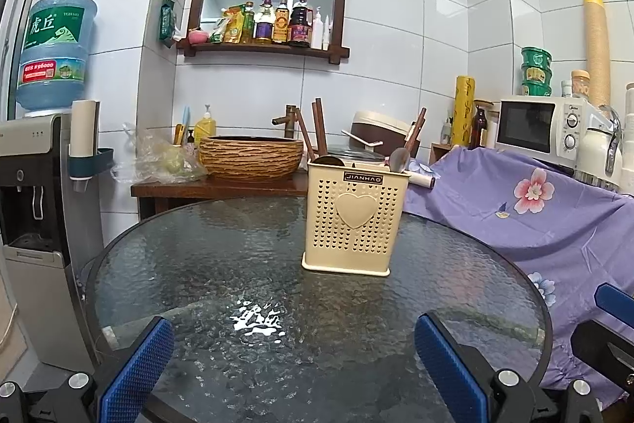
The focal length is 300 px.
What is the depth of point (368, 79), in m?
1.28
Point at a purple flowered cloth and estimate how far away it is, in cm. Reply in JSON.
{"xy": [522, 211], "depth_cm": 74.8}
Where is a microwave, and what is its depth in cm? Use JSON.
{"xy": [545, 129], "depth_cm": 75.2}
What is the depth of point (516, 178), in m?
0.82
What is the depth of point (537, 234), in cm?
64.8
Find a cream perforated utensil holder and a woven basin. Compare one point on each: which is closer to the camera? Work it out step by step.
Cream perforated utensil holder: pixel (354, 206), depth ≈ 40.6 cm
Woven basin: pixel (228, 157), depth ≈ 94.3 cm
Comparison: 40.6 < 94.3
Closer: cream perforated utensil holder
